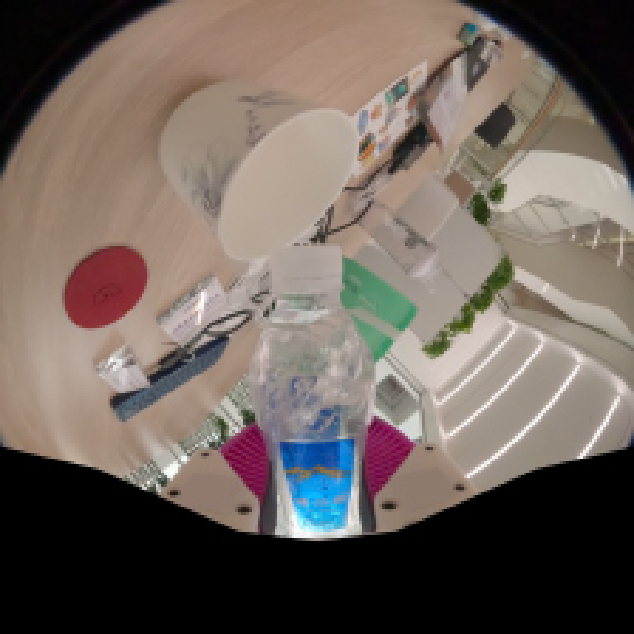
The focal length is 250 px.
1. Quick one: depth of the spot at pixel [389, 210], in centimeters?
About 48.5 cm.
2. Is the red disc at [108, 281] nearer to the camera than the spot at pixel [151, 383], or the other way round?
The red disc at [108, 281].
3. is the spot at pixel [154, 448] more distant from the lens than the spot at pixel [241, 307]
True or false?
True.
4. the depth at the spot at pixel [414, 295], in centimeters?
About 276.3 cm.
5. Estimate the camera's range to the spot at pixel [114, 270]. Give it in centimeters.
About 15.0 cm.
